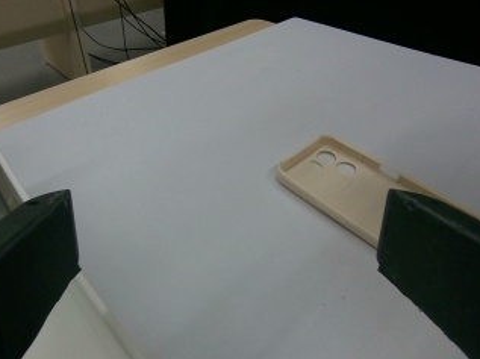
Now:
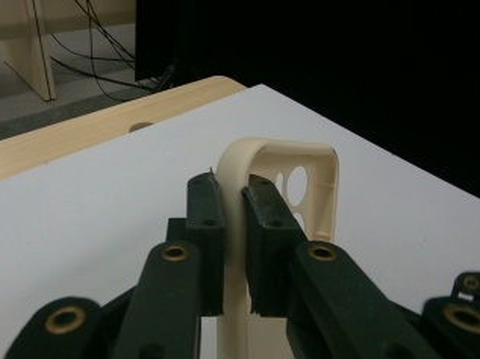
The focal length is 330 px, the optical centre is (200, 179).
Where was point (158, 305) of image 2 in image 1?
on the gripper
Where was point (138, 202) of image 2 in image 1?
[197, 105]
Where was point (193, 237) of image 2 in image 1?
on the gripper
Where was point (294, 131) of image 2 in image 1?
[331, 47]
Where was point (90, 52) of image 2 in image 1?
[123, 44]
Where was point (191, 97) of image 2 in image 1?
[229, 37]
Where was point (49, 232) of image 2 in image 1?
[127, 127]
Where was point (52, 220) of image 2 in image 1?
[127, 120]
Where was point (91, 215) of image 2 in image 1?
[159, 115]
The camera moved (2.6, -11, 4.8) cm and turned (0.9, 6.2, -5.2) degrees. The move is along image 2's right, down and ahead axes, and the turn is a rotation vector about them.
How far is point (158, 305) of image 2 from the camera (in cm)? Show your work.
In image 1: it moves with the camera, so can't triangulate
Depth ≈ 5.6 cm
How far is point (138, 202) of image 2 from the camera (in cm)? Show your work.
In image 1: (197, 105)
Lens distortion: small
Corrected for the turn = (197, 105) rotated by (-0.9, -6.2, 5.2) degrees = (168, 108)
Disparity in y = 108 - 202 = -94 px
Pixels from centre = 108 - 179 = -71 px
Depth = (focal length × move down - pixels from centre × move ahead) / disparity = (330 × (-11) - (-71) × 4.8) / (-94) = (-3630 - (-340.8)) / (-94) = -3289.2 / (-94) = 35.0 cm
